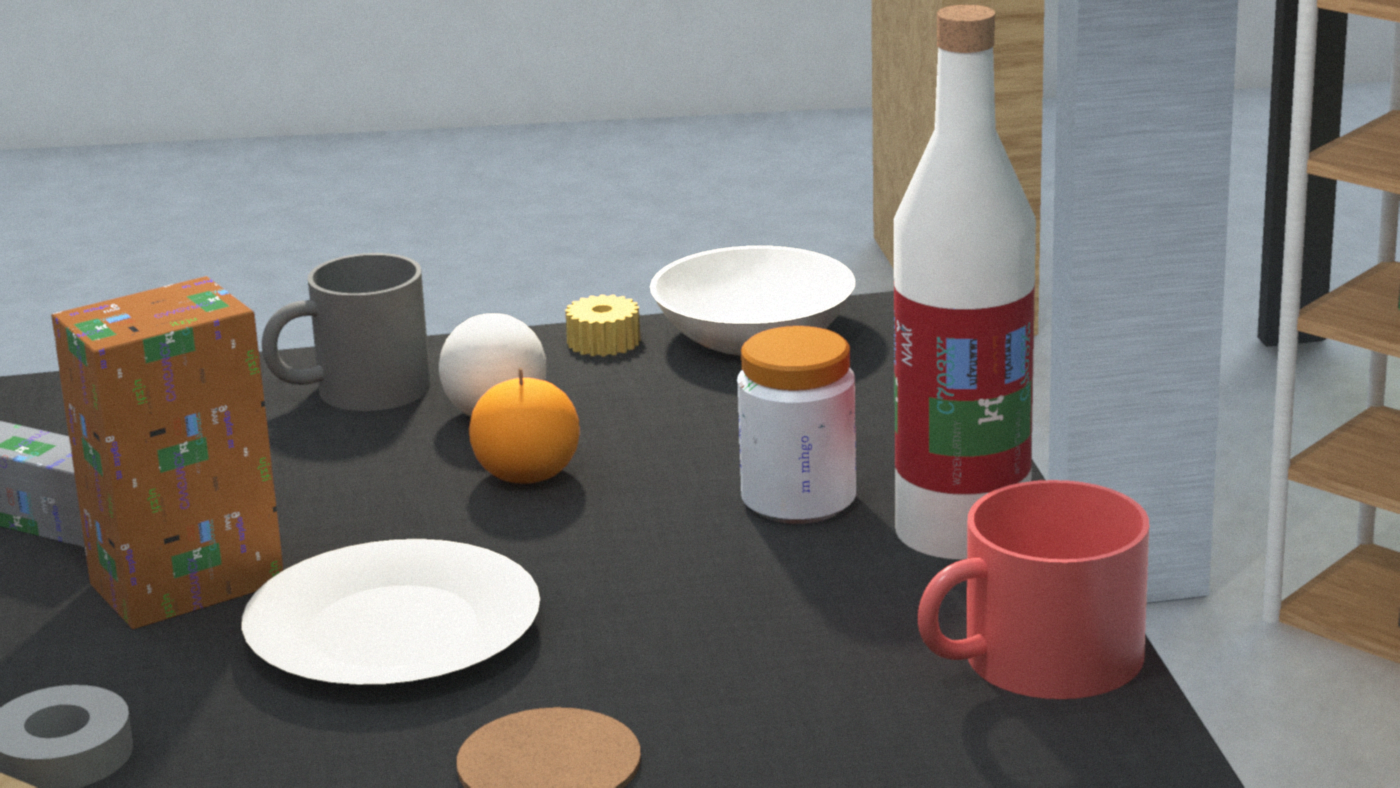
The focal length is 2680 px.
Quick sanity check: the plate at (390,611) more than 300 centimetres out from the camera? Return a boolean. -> False
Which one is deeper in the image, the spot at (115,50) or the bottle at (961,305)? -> The spot at (115,50).
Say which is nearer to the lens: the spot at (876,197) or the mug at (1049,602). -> The mug at (1049,602).
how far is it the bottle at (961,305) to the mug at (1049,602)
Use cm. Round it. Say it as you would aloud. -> Eighteen centimetres.
